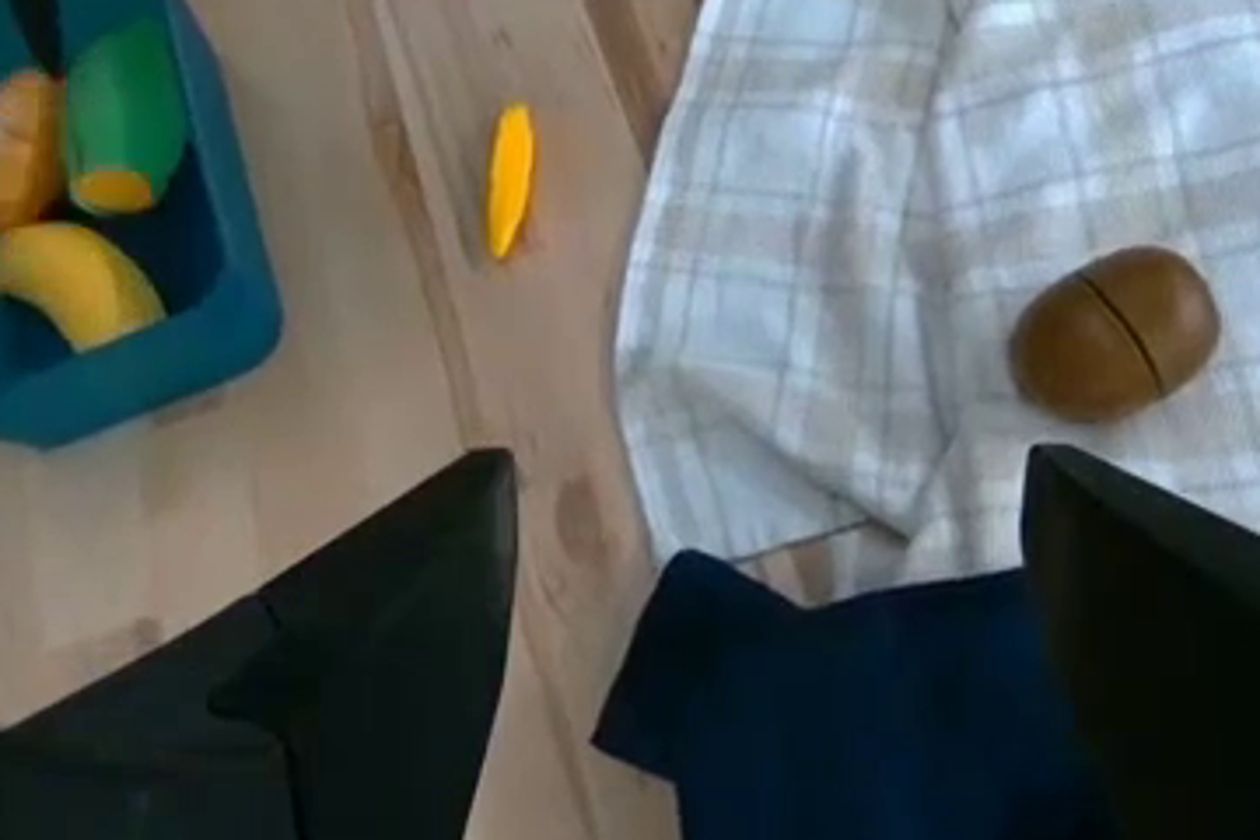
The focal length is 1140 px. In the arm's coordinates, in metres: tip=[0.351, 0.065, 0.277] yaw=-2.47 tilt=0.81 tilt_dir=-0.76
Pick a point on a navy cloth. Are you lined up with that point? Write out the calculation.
Navy cloth: at (852, 722)
Going straight down, the gripper lands at: (833, 716)
Offset right in the picture ≈ 0.005 m
Offset up in the picture ≈ -0.002 m
Picture right, in the arm's axes = (cos(yaw), sin(yaw)) = (cos(-2.47), sin(-2.47)) = (-0.783, -0.622)
Picture up, in the arm's axes = (-sin(yaw), cos(yaw)) = (0.622, -0.783)
Move = offset right · picture right + offset up · picture up = 0.005 · (-0.783, -0.622) + (-0.002) · (0.622, -0.783) = (-0.005, -0.002) m
New position = tip + move = (0.351, 0.065) + (-0.005, -0.002) = (0.346, 0.063) m
Distance to move = √((-0.005)² + (-0.002)²) = 0.005 m
Lined up (within 0.02 m)? 0.005 < 0.02, so yes
